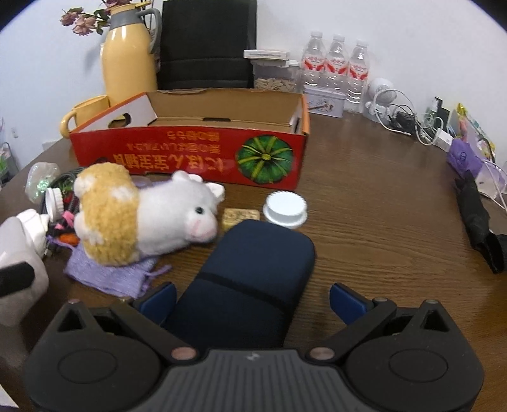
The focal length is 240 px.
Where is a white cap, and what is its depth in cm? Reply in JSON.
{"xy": [284, 209], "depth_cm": 21.6}
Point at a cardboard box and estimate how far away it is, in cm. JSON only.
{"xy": [245, 136], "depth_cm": 22.2}
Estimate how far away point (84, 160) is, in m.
0.272
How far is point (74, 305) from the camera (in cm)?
6.8
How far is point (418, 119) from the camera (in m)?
0.561
